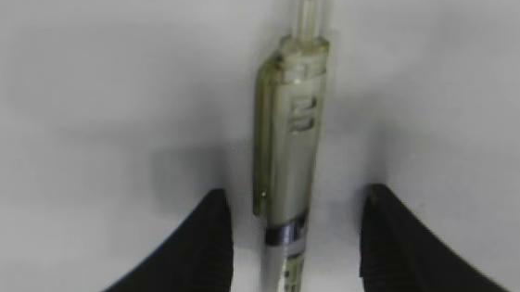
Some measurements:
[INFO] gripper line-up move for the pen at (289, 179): Left: 1 mm, up: 14 mm.
